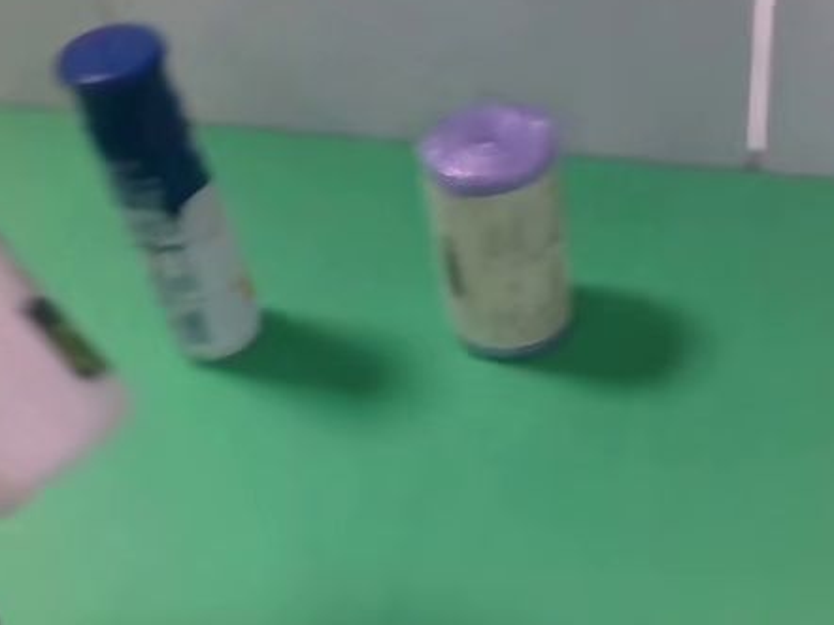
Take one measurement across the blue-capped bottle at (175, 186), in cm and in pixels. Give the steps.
Real size ≈ 4.2 cm
Endpoints: (121, 209), (210, 173)
Size in pixels = sqrt((210 - 121)^2 + (209 - 173)^2) = 96 px
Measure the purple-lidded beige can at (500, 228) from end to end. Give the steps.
Real size ≈ 11.7 cm
Endpoints: (479, 106), (523, 353)
Size in pixels = sqrt((523 - 479)^2 + (353 - 106)^2) = 251 px
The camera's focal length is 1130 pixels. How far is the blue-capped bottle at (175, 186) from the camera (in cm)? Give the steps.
Depth = focal length * real size / size in pixels = 1130 * 4.2 / 96 = 49.4 cm
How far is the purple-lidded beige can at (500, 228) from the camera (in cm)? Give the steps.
Depth = focal length * real size / size in pixels = 1130 * 11.7 / 251 = 52.7 cm
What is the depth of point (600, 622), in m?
0.438
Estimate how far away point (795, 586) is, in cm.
43.9
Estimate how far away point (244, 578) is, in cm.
47.6
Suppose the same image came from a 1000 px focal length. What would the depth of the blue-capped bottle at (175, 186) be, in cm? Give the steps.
Depth = focal length * real size / size in pixels = 1000 * 4.2 / 96 = 43.8 cm
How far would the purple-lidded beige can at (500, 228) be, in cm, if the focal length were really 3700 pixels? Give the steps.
Depth = focal length * real size / size in pixels = 3700 * 11.7 / 251 = 172.5 cm
